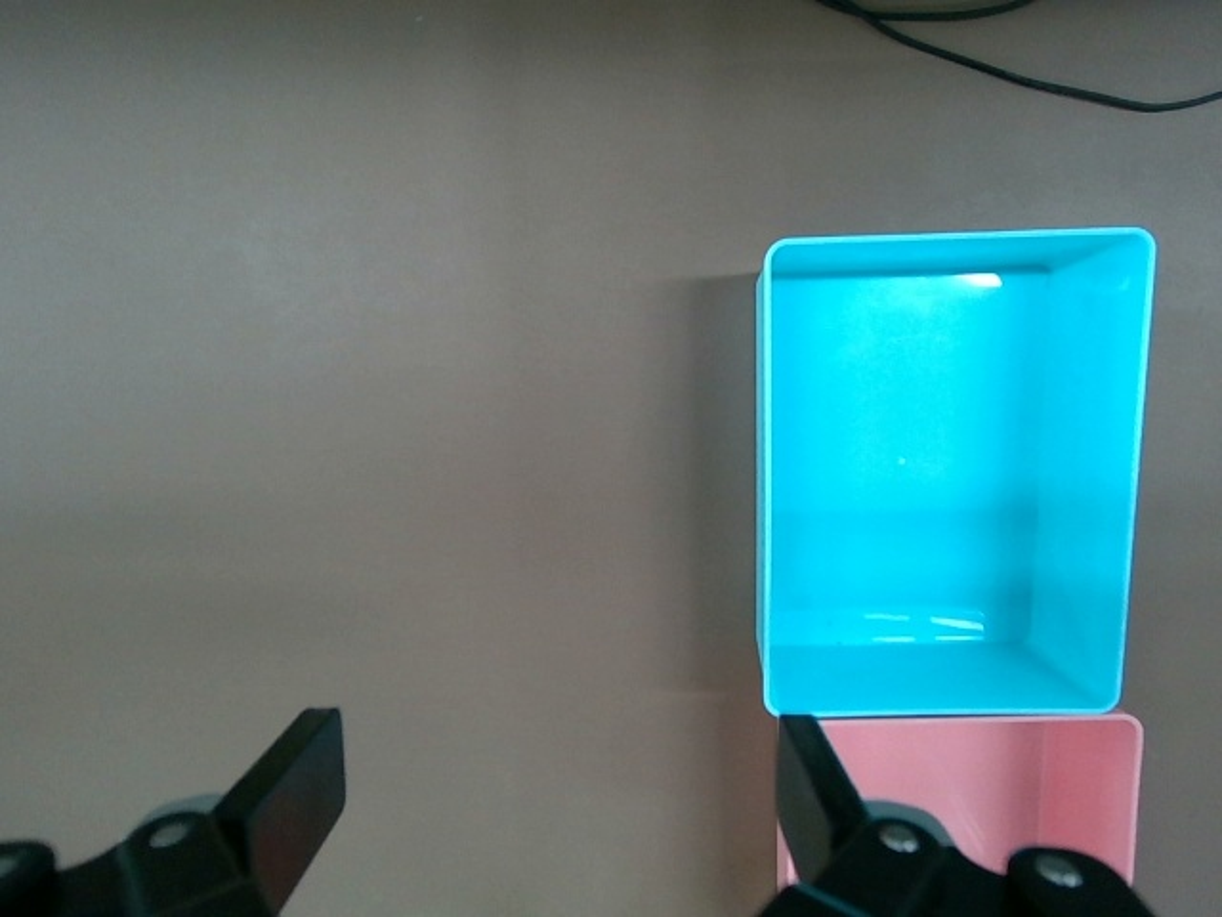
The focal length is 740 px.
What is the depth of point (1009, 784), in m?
0.61
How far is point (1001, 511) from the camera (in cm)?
57.7
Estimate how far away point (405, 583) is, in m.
0.61
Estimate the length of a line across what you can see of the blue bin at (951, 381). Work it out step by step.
Physical size ~ 31.7 cm
Edges: (956, 235), (956, 713)
Size in pixels = 713 - 235 = 478 px
